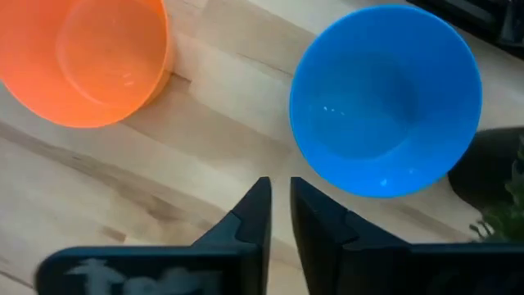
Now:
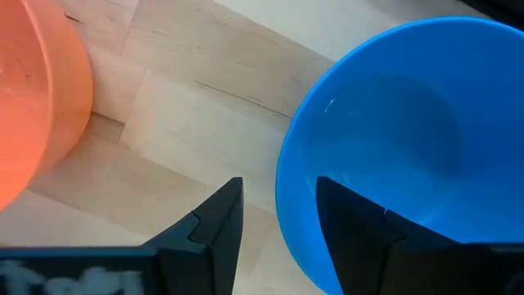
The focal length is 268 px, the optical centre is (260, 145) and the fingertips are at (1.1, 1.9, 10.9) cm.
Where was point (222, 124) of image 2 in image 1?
[253, 81]
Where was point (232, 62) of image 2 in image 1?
[262, 41]
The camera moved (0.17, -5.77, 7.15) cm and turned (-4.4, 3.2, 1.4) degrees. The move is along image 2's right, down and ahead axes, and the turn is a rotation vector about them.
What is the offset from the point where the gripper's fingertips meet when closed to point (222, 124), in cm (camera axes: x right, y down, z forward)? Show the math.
Match in image 1: (253, 81)
Lens distortion: small
Corrected for the turn = (253, 81) rotated by (4.4, -3.2, -1.4) degrees = (236, 59)
Disparity in y = 59 - 124 = -65 px
Pixels from centre = 59 - 145 = -86 px
Depth = (focal length * move down - pixels from centre * move ahead) / disparity = (268 * (-5.77) - (-86) * 7.15) / (-65) = (-1546.36 - (-614.9)) / (-65) = -931.46 / (-65) = 14.3 cm
Right of the camera = (x - centre x) * depth / focal length = (222 - 260) * 14.3 / 268 = -2.0 cm
Down from the camera = (y - centre y) * depth / focal length = (124 - 145) * 14.3 / 268 = -1.1 cm
Offset = (right, down, depth) - fingertips = (-2.0, -1.1, 14.3) - (1.1, 1.9, 10.9) = (-3.1, -3.0, 3.4) cm
Between the fingers? no
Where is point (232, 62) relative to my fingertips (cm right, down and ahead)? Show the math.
Match in image 1: (262, 41)
Lens distortion: small
Corrected for the turn = (262, 41) rotated by (4.4, -3.2, -1.4) degrees = (244, 17)
Disparity in y = 17 - 62 = -45 px
Pixels from centre = 17 - 145 = -128 px
Depth = (focal length * move down - pixels from centre * move ahead) / disparity = (268 * (-5.77) - (-128) * 7.15) / (-45) = (-1546.36 - (-915.2)) / (-45) = -631.16 / (-45) = 14.0 cm
Right of the camera = (x - centre x) * depth / focal length = (232 - 260) * 14.0 / 268 = -1.5 cm
Down from the camera = (y - centre y) * depth / focal length = (62 - 145) * 14.0 / 268 = -4.3 cm
Offset = (right, down, depth) - fingertips = (-1.5, -4.3, 14.0) - (1.1, 1.9, 10.9) = (-2.6, -6.2, 3.1) cm
Between the fingers? no
